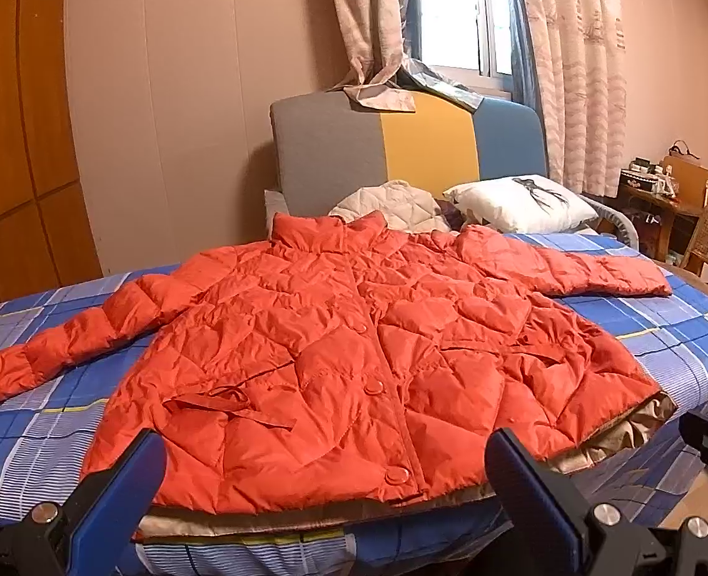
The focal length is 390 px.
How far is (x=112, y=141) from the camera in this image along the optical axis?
138.4cm

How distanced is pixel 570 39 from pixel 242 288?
74.60 inches

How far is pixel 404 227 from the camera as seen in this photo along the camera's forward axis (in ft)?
4.01

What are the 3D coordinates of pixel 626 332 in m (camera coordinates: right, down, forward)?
(0.411, 0.054, 0.472)

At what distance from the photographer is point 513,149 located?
147.6cm

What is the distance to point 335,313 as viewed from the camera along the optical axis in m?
0.45

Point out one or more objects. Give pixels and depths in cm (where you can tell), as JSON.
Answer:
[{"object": "orange quilted jacket", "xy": [343, 357], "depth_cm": 36.8}, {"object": "beige quilted garment", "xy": [387, 204]}, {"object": "white pillow", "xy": [525, 204], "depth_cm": 112.9}]

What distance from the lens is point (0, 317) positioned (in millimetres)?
561

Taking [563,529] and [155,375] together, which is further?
[155,375]

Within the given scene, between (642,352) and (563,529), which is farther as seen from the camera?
(642,352)

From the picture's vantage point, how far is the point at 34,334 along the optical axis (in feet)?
1.65

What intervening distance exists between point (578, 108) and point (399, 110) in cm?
97.2

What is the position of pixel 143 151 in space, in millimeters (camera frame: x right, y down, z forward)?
(-906, -627, 1443)

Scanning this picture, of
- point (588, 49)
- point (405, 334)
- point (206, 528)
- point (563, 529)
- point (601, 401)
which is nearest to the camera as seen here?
point (563, 529)

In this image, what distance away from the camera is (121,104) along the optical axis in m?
1.32

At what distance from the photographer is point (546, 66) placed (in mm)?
1383

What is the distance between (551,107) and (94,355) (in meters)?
1.89

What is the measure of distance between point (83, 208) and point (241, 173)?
2.519 ft
